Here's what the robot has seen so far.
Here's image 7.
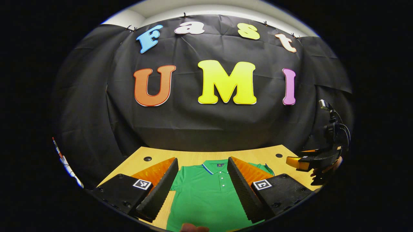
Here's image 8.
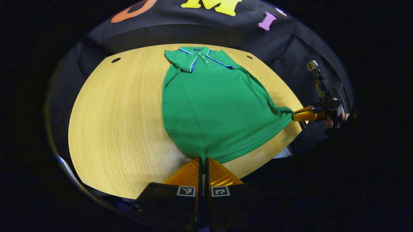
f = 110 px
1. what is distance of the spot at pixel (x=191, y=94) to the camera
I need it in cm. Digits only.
24.4
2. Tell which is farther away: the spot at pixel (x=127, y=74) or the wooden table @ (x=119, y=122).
spot at pixel (x=127, y=74)
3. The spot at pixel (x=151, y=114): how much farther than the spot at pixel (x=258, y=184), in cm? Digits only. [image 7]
50.3
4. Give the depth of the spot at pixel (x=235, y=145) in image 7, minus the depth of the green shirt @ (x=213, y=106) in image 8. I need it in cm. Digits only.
36.9
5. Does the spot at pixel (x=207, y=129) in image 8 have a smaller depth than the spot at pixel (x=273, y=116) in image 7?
yep
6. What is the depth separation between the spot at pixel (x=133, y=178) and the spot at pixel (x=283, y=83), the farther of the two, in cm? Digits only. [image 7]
43.3
